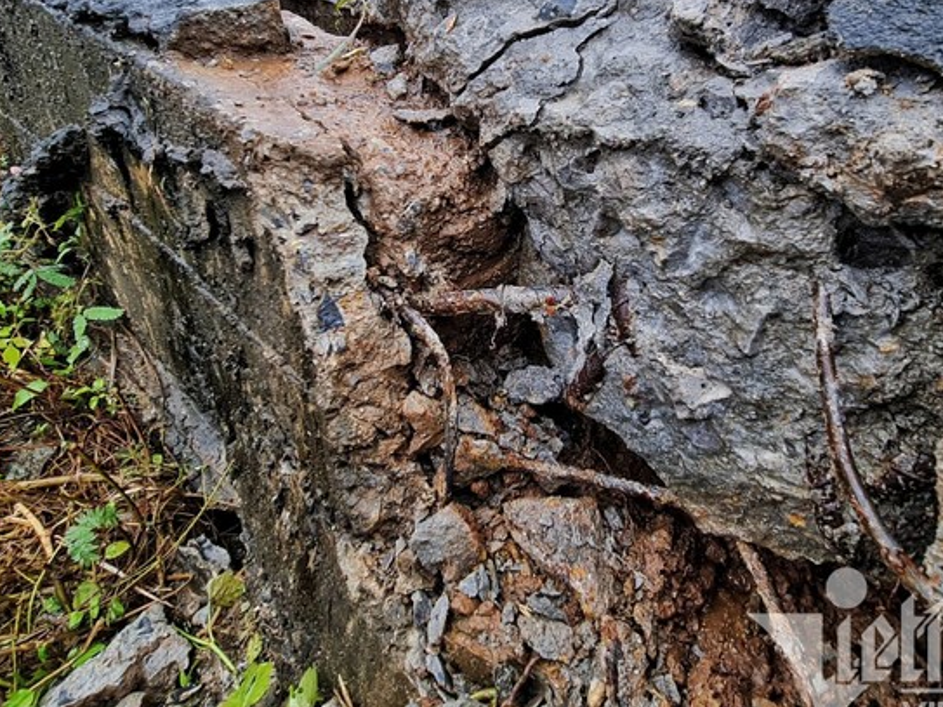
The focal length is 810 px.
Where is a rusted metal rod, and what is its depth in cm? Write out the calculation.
Location: (850, 466)
Endpoints: (815, 289), (929, 601)
Span in pixels = sqrt((929 - 815)^2 + (601 - 289)^2) = 332 px
Actual span ≈ 20.9 cm
Depth = focal length * actual span / span in pixels = 810 * 20.9 / 332 = 51.0 cm
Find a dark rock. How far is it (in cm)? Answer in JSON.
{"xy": [105, 681], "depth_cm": 74.2}
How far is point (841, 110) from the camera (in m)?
0.512
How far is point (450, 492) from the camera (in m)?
0.679
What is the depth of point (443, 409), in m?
0.684
